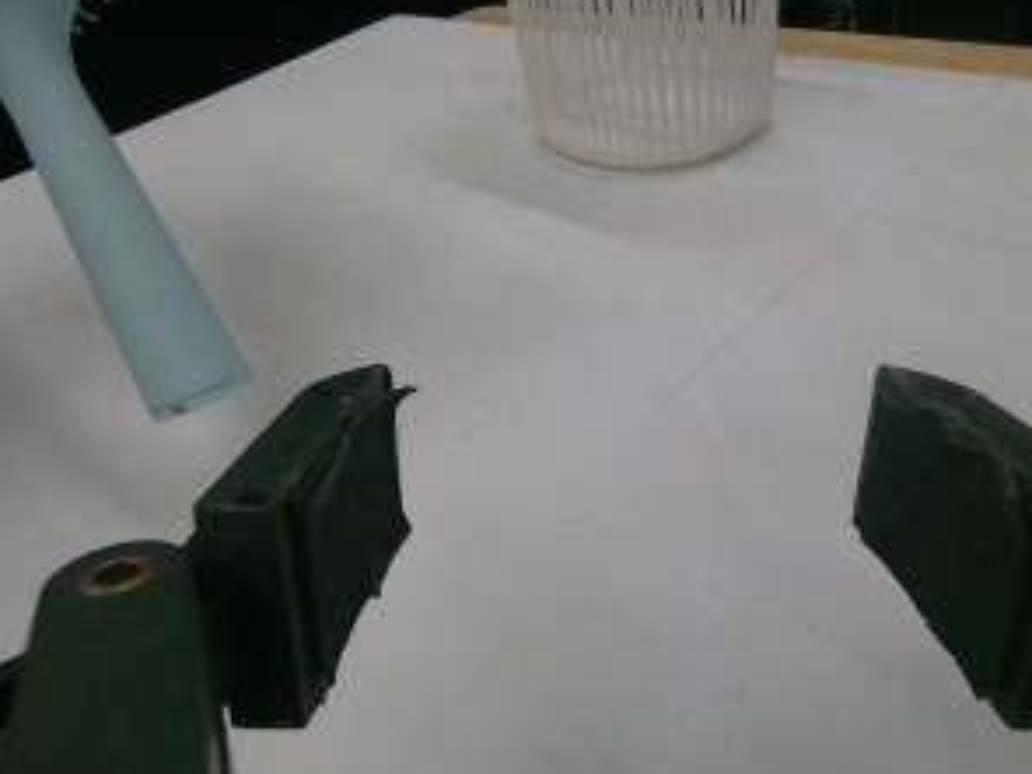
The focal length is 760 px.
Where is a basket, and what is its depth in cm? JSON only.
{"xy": [645, 50], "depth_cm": 31.4}
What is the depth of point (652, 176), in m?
0.353
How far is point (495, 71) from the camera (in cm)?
50.0
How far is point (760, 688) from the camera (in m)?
0.164
